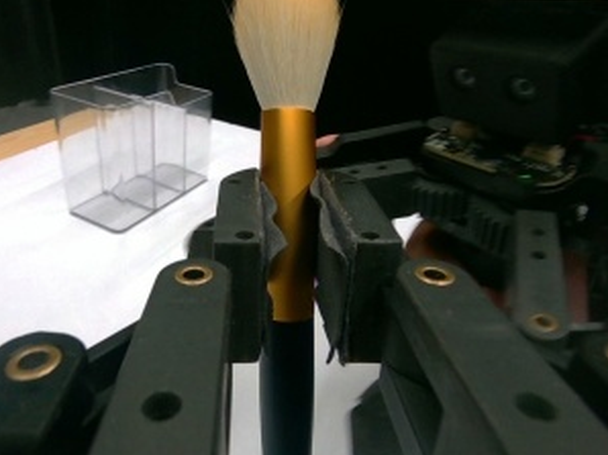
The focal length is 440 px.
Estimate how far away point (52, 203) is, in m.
0.378
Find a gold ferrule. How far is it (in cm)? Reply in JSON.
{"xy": [288, 164], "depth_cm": 9.5}
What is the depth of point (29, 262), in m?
0.308
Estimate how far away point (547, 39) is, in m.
0.126
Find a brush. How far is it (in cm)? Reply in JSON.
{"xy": [284, 11], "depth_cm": 9.3}
